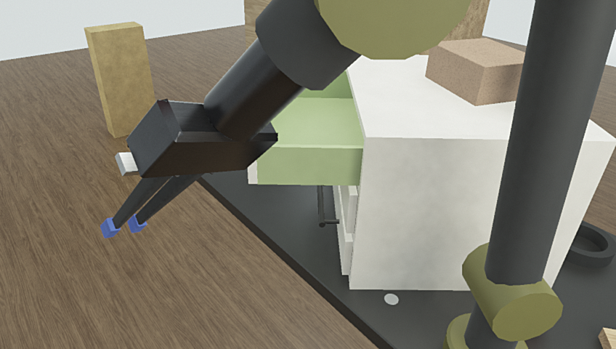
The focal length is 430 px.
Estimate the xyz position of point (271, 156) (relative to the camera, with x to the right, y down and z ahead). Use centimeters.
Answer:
(-4.8, -2.3, 56.8)

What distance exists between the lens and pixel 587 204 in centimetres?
59.0

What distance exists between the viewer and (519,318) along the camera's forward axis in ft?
1.529

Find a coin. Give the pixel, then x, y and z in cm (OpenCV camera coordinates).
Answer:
(391, 299), at (12.6, 18.8, 65.4)

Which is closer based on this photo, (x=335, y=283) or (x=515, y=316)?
(x=515, y=316)

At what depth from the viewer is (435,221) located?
603 mm

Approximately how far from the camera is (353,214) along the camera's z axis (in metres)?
0.616

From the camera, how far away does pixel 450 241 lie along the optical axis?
24.51 inches

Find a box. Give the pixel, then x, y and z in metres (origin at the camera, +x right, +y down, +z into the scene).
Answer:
[476, 70], at (0.239, -0.147, 0.610)

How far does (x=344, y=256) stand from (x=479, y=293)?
0.218 metres

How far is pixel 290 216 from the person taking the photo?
82.6 centimetres

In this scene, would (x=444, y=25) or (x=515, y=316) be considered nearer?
(x=444, y=25)

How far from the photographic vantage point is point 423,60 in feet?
2.659

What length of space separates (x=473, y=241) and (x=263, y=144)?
413 mm

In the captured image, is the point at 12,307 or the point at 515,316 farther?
the point at 12,307

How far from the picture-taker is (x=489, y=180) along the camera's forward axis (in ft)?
1.864

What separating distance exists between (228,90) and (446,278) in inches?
20.20

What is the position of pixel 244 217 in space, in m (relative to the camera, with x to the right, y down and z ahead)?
(-0.122, 0.082, 0.831)
